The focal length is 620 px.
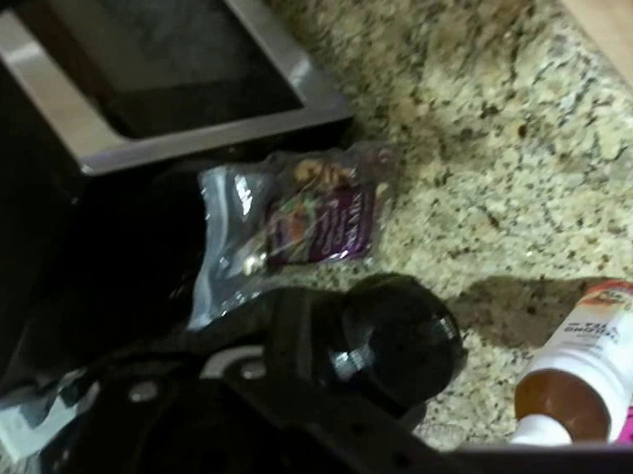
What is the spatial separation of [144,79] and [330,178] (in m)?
0.16

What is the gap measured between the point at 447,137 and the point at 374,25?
0.397 ft

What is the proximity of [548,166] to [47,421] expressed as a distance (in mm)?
566

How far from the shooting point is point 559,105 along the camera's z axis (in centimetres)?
47.7

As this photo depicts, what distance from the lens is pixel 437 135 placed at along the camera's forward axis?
54.9cm

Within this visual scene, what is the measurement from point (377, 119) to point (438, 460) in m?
0.52

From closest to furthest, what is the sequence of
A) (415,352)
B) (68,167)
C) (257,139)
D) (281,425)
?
(281,425) < (68,167) < (257,139) < (415,352)

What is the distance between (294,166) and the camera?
512 millimetres

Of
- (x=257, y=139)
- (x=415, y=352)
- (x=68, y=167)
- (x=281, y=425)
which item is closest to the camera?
(x=281, y=425)

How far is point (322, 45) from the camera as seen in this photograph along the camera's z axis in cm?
60.3

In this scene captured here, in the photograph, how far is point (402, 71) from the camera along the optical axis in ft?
1.82

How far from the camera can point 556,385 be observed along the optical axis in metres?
0.35

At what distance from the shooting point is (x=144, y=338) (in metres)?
0.72

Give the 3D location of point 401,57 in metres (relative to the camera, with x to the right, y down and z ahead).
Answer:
(0.076, -0.160, 0.552)

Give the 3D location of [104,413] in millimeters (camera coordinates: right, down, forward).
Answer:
(-34, 29, 103)

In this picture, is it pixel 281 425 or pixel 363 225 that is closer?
pixel 281 425

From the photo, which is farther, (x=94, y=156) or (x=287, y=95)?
(x=287, y=95)

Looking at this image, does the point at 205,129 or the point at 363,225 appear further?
the point at 363,225

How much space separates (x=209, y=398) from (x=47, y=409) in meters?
0.64

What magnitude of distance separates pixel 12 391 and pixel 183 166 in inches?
11.81

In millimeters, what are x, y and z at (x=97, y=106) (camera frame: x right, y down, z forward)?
(-144, -87, 427)

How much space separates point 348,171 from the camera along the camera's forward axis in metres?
0.53

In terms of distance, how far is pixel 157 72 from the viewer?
493 millimetres
